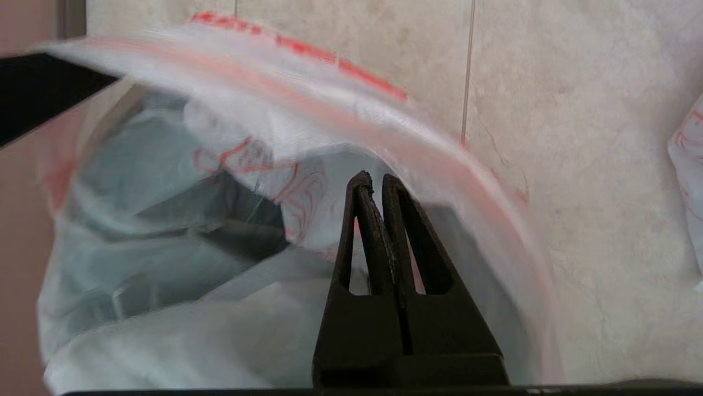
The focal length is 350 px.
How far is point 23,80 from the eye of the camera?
0.419 ft

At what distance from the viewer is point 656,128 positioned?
0.305 m

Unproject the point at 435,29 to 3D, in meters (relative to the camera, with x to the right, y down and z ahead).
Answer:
(0.085, -0.174, 0.365)

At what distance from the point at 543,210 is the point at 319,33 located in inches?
12.43

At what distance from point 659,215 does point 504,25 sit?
0.732ft

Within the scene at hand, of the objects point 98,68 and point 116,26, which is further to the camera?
point 116,26

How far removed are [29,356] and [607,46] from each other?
85.6 cm

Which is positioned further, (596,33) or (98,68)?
(596,33)

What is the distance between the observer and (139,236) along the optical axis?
203 millimetres

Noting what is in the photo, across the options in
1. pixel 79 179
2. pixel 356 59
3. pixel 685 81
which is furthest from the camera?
pixel 356 59

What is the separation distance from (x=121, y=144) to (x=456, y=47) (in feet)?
1.022

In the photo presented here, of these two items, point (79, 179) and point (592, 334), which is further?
point (592, 334)

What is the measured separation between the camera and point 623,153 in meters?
0.315

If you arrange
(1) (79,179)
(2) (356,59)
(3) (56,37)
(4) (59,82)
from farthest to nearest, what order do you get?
(3) (56,37)
(2) (356,59)
(1) (79,179)
(4) (59,82)

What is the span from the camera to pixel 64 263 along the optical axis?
0.188 metres

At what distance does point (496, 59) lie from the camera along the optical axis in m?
0.344

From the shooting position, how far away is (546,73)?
0.330m

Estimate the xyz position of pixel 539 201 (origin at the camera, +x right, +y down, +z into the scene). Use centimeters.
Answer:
(18.2, 0.3, 34.5)

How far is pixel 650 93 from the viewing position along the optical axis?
0.304 meters

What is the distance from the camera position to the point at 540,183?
0.343m

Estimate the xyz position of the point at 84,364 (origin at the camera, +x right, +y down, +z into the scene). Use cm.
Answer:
(-13.9, 8.6, 18.2)

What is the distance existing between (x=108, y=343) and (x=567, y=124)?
0.388 meters
